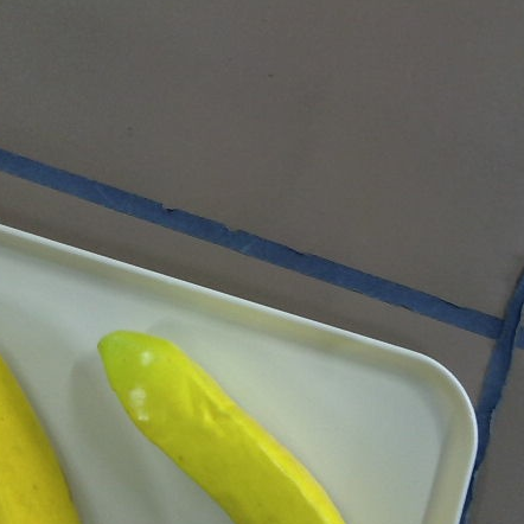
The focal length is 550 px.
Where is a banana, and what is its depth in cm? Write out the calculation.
Pixel: (172, 400)
Endpoints: (188, 475), (249, 416)
Size in pixels = sqrt((249 - 188)^2 + (475 - 416)^2) = 85 px
True size ≈ 3.2 cm
Distance from the camera = focal length * true size / size in pixels = 550 * 3.2 / 85 = 20.7 cm
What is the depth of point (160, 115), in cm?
26.1
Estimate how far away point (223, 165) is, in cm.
25.8
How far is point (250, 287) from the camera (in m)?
0.25
